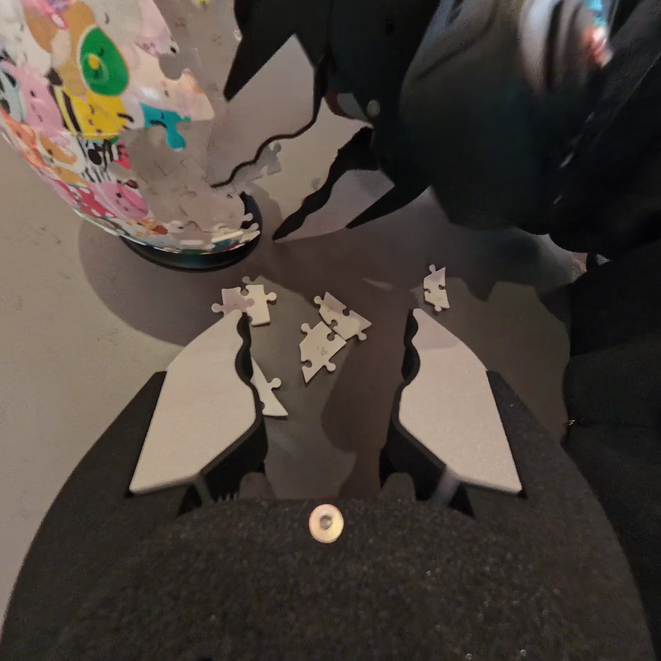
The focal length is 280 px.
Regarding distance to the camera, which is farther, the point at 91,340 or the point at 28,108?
the point at 91,340

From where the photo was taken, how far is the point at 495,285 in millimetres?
271

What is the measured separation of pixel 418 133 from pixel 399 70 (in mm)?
74

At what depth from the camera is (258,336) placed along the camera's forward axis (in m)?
0.175

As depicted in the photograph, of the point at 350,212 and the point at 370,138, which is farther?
the point at 350,212

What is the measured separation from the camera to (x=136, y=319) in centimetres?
15.5

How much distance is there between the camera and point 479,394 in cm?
8.0

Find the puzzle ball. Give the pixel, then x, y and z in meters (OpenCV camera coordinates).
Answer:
(93,118), at (-0.070, -0.062, 0.081)

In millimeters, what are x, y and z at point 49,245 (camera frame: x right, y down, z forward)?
(-155, -47, 153)

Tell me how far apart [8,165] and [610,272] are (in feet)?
1.507

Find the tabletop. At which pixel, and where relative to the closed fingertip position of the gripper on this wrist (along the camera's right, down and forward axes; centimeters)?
(53, 357), offset (-13.5, 2.3, -0.7)

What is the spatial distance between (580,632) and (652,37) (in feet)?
0.421

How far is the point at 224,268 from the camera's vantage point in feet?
0.602

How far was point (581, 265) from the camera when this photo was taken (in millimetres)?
342

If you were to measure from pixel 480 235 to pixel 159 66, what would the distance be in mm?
299

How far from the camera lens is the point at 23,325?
5.39 inches

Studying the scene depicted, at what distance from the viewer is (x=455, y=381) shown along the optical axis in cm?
8.4

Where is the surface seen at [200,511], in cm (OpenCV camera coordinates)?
(-2.4, 3.3, 5.0)
